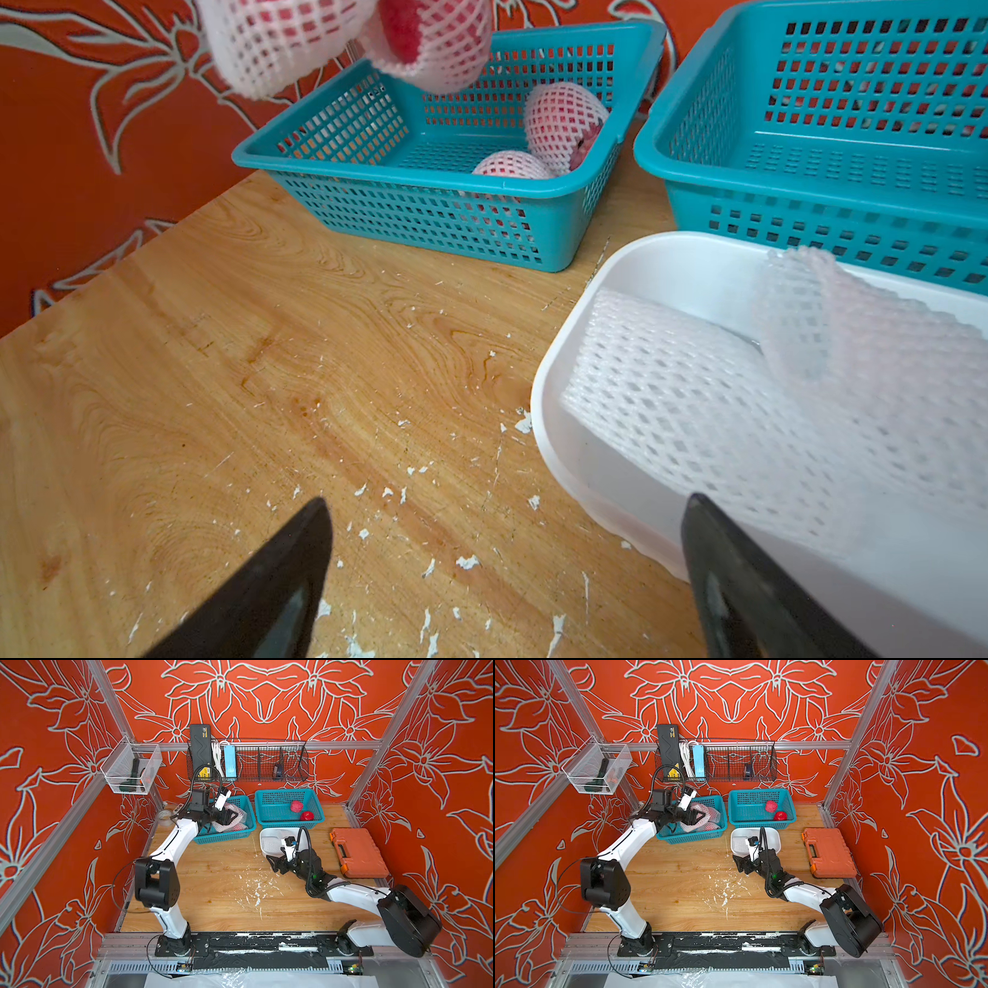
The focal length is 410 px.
Tell me how much farther the gripper must advance to line up with the white tray located at (682, 251). Answer: Still 16.9 cm.
Is the white tray located at (682, 251) on the gripper's right or left side? Answer: Easy: right.
